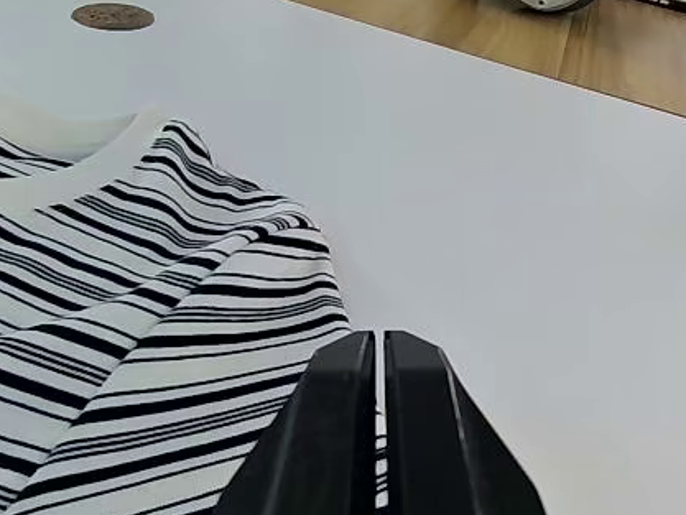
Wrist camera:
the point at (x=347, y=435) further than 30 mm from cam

Yes

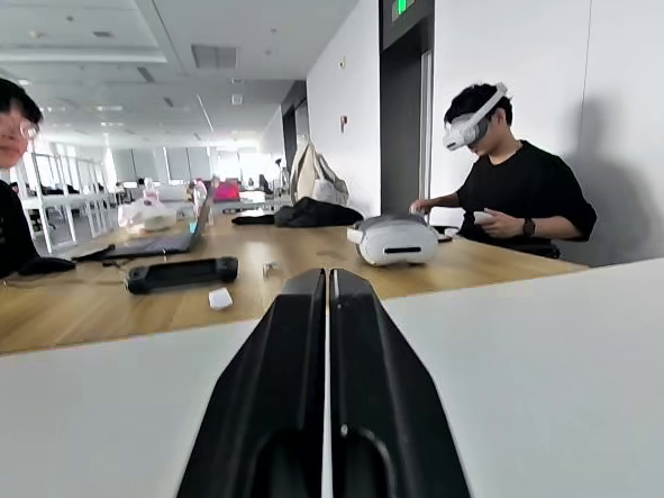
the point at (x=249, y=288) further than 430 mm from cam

Yes

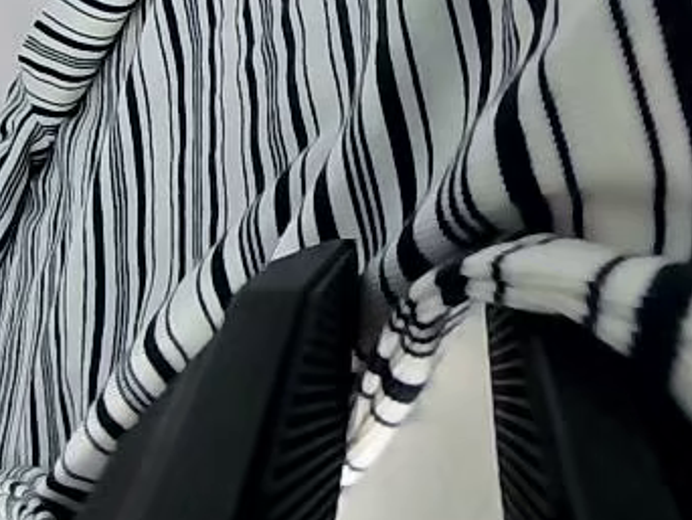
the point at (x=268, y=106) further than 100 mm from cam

Yes

